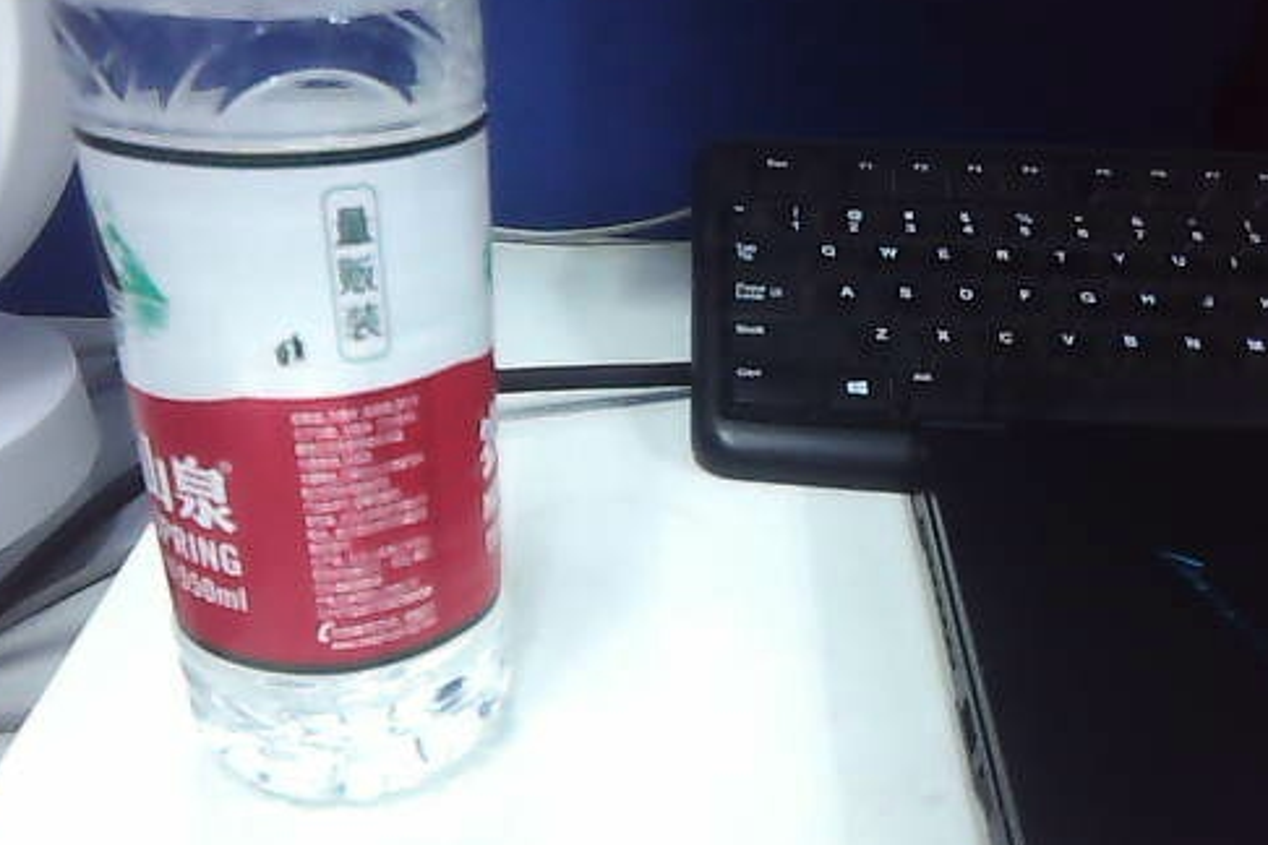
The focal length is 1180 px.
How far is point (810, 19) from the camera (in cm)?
48.7
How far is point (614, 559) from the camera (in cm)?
30.8
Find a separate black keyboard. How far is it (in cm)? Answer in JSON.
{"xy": [885, 296], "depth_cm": 37.2}
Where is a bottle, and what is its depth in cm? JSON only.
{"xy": [272, 45], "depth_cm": 16.2}
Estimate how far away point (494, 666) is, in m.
0.235
